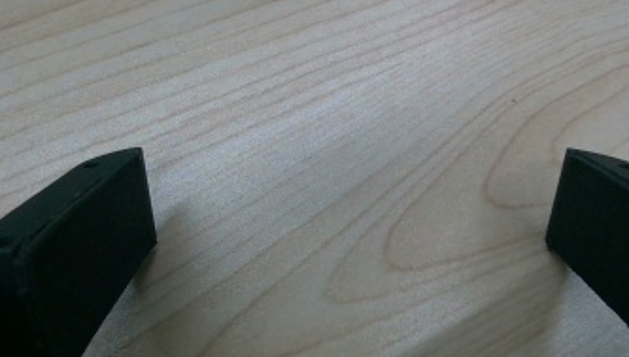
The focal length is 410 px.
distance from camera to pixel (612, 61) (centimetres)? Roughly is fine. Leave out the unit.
9
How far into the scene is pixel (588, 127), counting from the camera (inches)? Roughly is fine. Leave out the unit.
3
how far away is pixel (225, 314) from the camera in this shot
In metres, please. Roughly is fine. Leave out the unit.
0.07
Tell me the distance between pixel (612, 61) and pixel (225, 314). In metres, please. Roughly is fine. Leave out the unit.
0.10
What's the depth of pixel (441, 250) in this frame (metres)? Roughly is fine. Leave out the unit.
0.08
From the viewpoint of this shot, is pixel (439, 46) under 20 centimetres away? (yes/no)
Yes.
